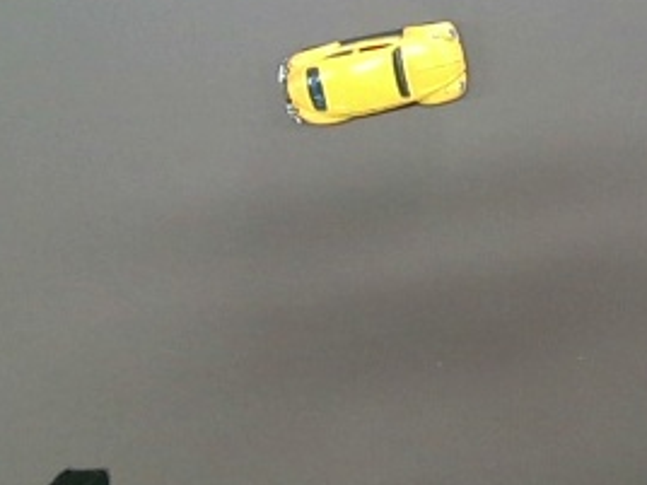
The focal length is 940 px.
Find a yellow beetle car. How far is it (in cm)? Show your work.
Pixel: (370, 73)
Endpoints: (285, 92), (463, 58)
Span in the image = √((463 - 285)² + (92 - 58)²) = 181 px
Physical span ≈ 10.7 cm
Depth = focal length · physical span / span in the image = 940 · 10.7 / 181 = 55.6 cm
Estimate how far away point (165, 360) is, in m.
0.60
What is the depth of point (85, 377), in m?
0.60
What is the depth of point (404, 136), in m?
0.58
